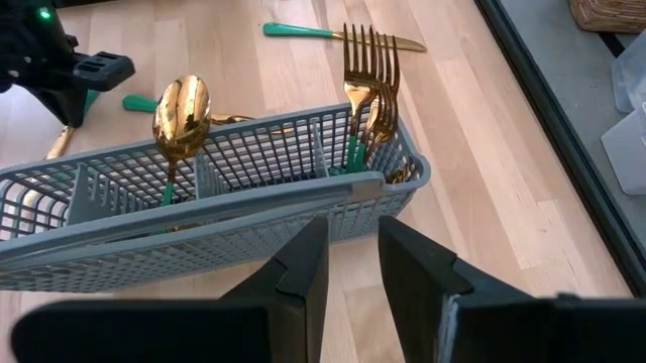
the spoon at pixel (180, 116) along-axis offset from the fingertips (mm):
165
the spoon at pixel (180, 116) lateral side relative to the gripper:
left
